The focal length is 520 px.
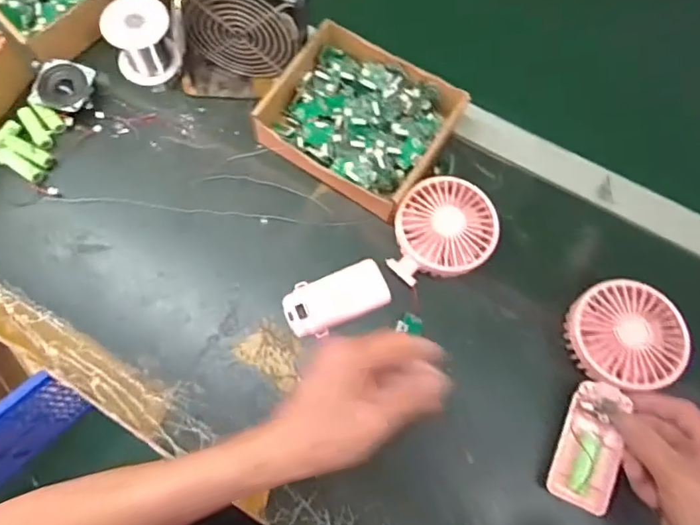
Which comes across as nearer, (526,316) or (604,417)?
(604,417)

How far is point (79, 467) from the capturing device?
1080mm

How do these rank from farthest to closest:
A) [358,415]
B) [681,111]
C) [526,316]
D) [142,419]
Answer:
[681,111]
[526,316]
[142,419]
[358,415]

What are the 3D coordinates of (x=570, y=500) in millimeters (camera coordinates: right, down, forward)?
(175, 189, 447)

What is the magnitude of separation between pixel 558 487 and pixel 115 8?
1.929 feet

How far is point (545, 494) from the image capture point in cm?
44.5

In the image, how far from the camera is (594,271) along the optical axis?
51.0 cm

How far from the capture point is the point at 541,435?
1.510 ft

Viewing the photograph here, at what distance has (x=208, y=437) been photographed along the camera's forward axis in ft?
1.469

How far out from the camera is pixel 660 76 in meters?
0.658

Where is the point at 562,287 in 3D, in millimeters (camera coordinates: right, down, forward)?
(199, 22, 511)

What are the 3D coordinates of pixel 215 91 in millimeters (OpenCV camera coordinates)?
(-142, -181, 531)

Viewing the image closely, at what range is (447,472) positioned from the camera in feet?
1.492

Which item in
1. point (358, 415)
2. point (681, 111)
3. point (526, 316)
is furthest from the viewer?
point (681, 111)

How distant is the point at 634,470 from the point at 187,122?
0.499 meters

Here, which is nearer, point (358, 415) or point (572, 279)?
point (358, 415)

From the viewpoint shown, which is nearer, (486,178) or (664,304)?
(664,304)

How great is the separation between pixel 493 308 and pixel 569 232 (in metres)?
0.108

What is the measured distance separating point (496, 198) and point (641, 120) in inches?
12.07

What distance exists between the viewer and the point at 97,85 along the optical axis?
52.4cm

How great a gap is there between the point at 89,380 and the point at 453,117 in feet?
1.344

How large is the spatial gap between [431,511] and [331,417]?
164 millimetres

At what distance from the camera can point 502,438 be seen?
0.457m
